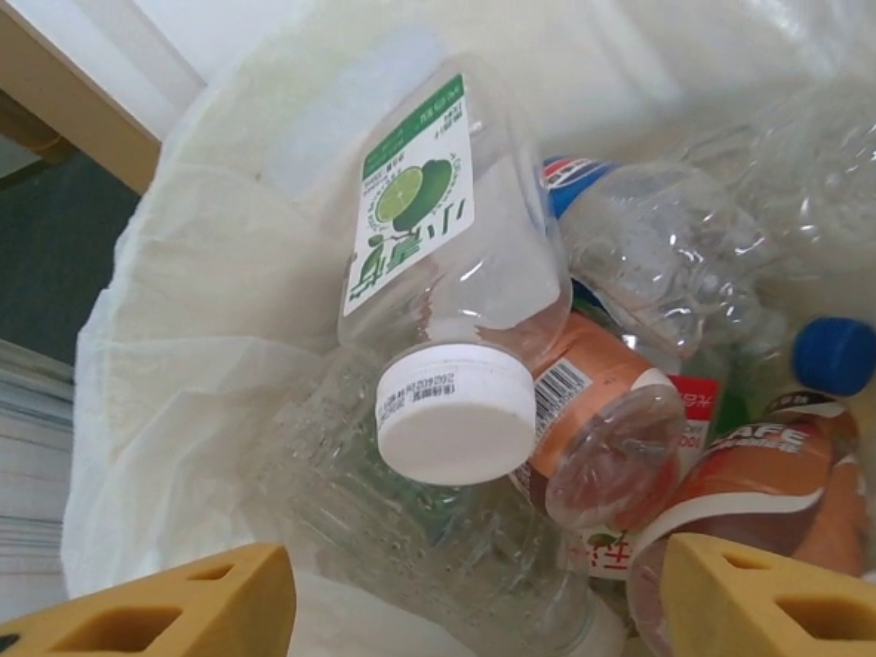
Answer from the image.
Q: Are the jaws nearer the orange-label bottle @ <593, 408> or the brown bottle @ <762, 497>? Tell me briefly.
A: Closest is the orange-label bottle.
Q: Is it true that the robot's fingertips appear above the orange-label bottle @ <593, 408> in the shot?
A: No.
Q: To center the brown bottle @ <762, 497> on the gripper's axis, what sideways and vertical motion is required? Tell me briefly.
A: The gripper should go 0.084 m right and 0.039 m down.
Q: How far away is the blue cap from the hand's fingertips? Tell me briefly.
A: approx 0.207 m
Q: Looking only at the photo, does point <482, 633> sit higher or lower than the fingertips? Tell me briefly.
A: Point <482, 633> is lower in the photo.
